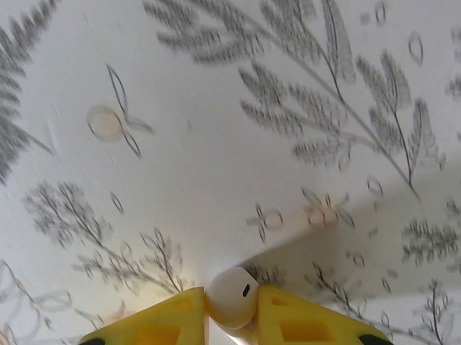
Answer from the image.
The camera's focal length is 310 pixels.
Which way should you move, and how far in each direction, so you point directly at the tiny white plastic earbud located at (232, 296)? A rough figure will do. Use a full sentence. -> In its own frame, the gripper should go toward the tiny white plastic earbud located at (232, 296) by 0 mm right and 7 mm up.
